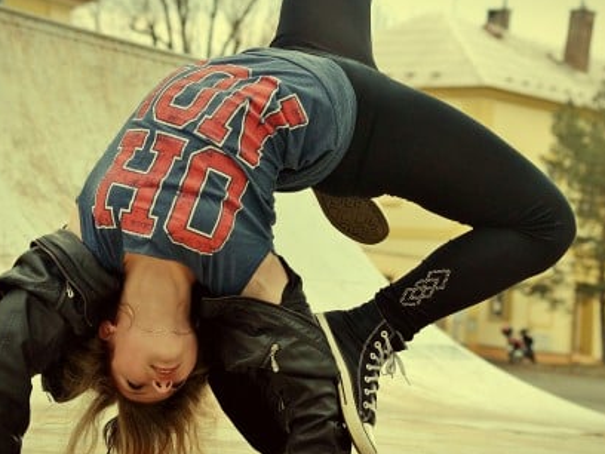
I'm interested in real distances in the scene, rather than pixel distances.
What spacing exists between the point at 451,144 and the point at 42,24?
7.82 m

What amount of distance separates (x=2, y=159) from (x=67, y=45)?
7.23ft

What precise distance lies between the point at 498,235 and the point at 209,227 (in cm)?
92

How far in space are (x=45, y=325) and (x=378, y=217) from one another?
47.5 inches

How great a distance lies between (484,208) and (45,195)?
237 inches

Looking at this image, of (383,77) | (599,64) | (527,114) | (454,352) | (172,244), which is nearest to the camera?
(172,244)

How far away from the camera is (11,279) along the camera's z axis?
7.89 ft

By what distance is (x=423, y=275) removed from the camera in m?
2.91

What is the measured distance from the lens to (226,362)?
2.50 metres

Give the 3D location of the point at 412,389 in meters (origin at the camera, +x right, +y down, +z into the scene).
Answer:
(0.84, 1.24, 8.00)

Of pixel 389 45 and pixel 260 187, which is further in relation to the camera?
pixel 389 45

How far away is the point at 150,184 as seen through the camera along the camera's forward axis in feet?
7.78

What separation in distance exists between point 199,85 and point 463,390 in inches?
255

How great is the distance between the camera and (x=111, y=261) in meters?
2.45

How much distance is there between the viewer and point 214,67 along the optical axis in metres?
2.62

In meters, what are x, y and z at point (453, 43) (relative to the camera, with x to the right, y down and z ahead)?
(4.82, -5.86, 33.66)

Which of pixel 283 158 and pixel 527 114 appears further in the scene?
pixel 527 114

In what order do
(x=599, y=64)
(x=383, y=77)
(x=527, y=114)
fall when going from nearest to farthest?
(x=383, y=77)
(x=527, y=114)
(x=599, y=64)

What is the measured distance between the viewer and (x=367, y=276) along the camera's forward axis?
9.85 m

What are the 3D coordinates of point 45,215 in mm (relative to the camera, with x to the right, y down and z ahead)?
(-1973, -85, 8011)

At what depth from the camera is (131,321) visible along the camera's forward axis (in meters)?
2.41

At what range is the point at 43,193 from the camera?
8285mm
